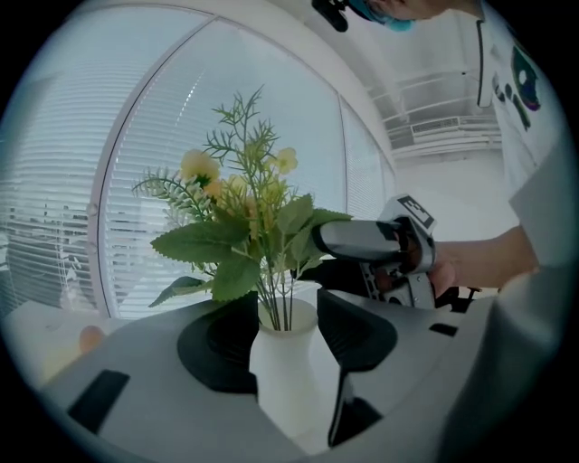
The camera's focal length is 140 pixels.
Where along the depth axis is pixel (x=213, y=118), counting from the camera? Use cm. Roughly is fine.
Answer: 34cm
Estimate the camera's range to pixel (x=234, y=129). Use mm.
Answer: 389mm
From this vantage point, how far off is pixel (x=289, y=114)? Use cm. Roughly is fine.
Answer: 54cm
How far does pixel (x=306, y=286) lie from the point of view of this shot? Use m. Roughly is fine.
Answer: 0.62m
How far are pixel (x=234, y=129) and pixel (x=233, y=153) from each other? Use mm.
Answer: 90mm
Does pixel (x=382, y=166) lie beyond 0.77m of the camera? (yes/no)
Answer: yes
